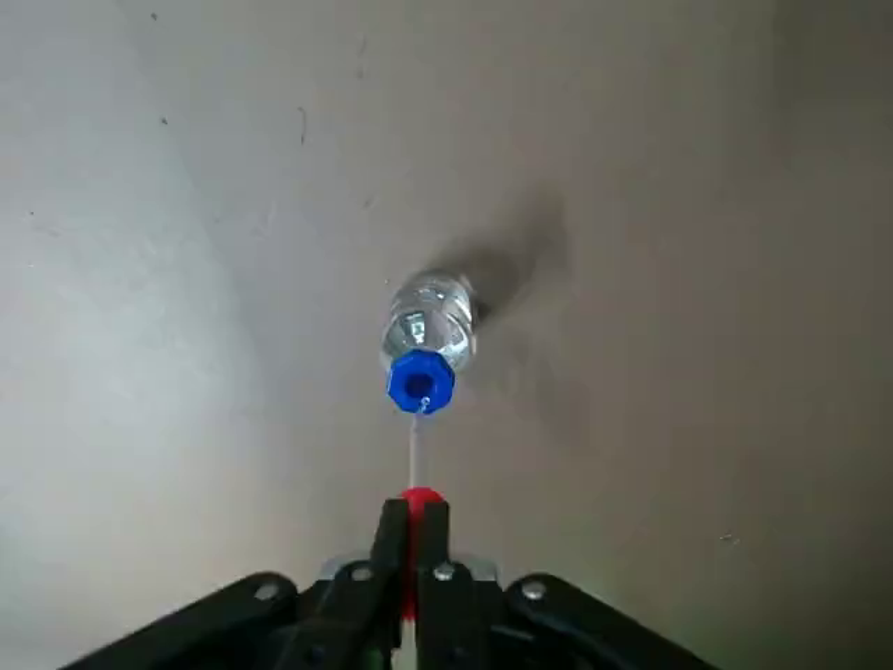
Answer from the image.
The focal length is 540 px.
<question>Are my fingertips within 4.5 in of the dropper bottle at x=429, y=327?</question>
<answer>No</answer>
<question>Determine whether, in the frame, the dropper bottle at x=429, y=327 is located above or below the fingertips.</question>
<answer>Above</answer>
